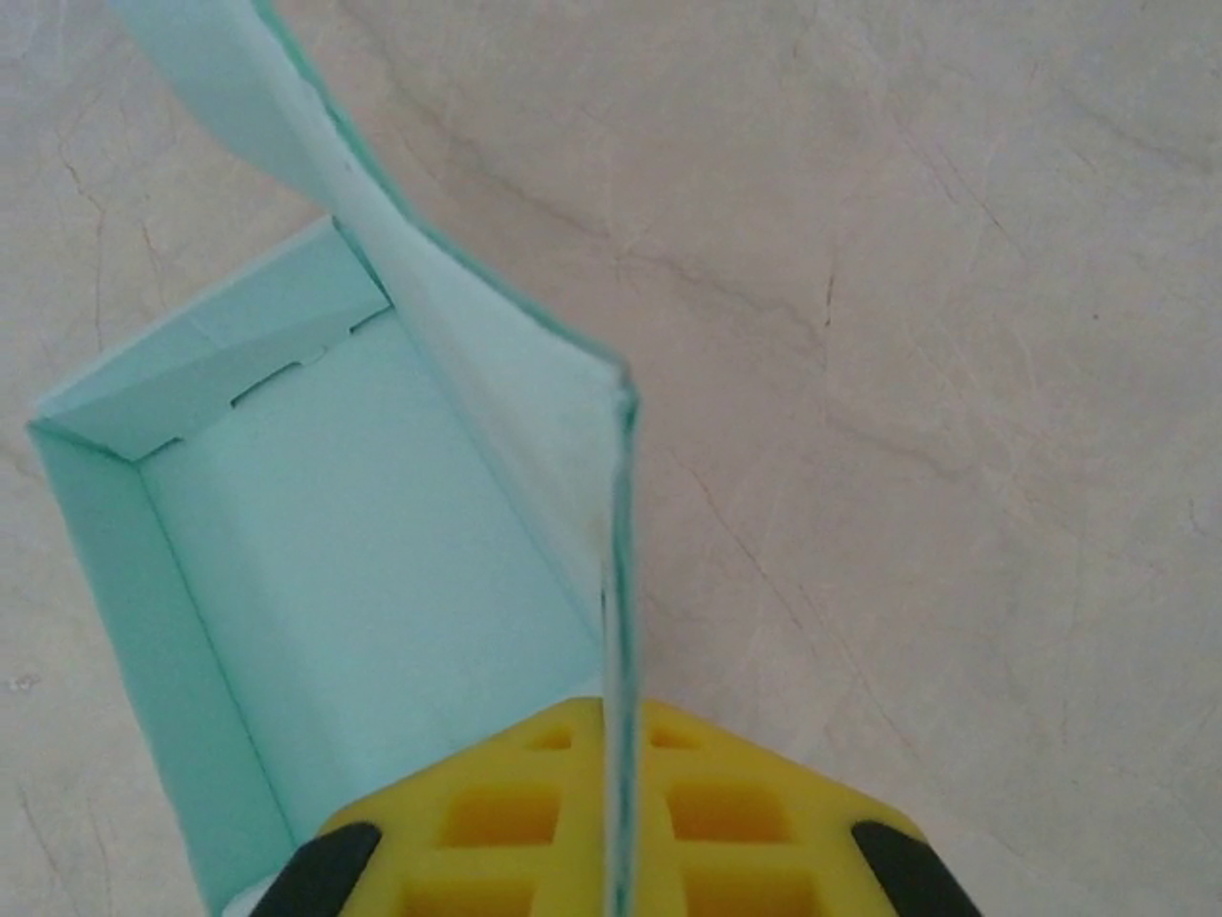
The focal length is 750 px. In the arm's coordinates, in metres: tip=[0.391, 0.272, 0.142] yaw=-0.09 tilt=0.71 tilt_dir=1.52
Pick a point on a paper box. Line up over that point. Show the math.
Paper box: pixel (346, 486)
Where the gripper would land: (626, 693)
Offset right in the picture ~ -0.085 m
Offset up in the picture ~ 0.062 m
Picture right, in the arm's axes = (cos(yaw), sin(yaw)) = (cos(-0.09), sin(-0.09)) = (0.996, -0.090)
Picture up, in the arm's axes = (-sin(yaw), cos(yaw)) = (0.090, 0.996)
Move = offset right * picture right + offset up * picture up = -0.085 * (0.996, -0.090) + 0.062 * (0.090, 0.996) = (-0.079, 0.069) m
New position = tip + move = (0.391, 0.272) + (-0.079, 0.069) = (0.312, 0.341) m
Length of the move = sqrt((-0.079)**2 + 0.069**2) = 0.105 m
Lined up before the move (within 0.02 m)? 0.105 >= 0.02, so no
